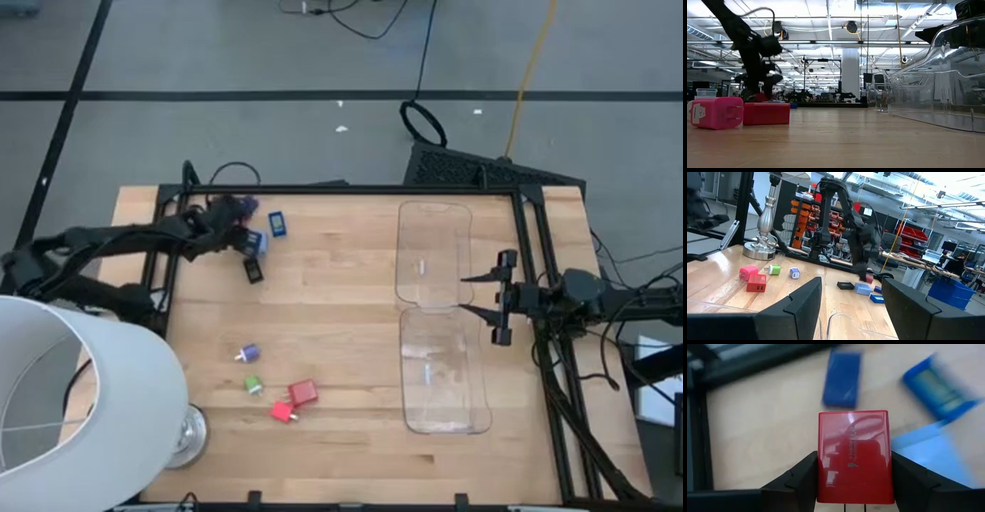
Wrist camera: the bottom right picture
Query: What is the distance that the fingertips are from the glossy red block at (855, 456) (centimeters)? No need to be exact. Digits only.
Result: 2
